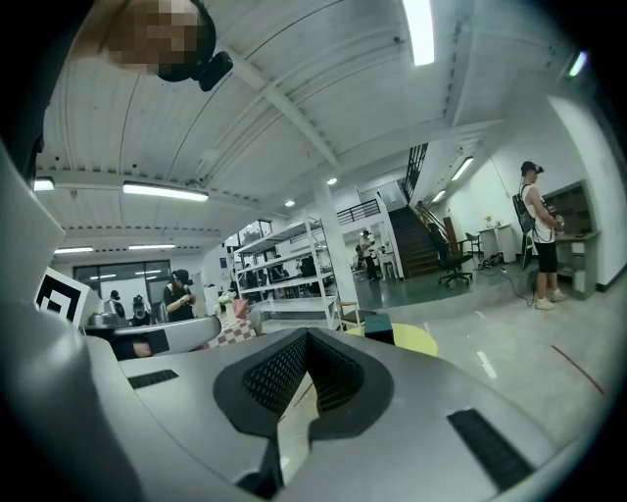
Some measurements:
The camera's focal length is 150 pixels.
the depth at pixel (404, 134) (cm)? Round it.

160 cm

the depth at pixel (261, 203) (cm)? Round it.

290 cm

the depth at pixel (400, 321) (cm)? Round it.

187 cm

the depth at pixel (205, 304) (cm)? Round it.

414 cm

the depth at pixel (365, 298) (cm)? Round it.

271 cm

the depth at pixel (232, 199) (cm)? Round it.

238 cm

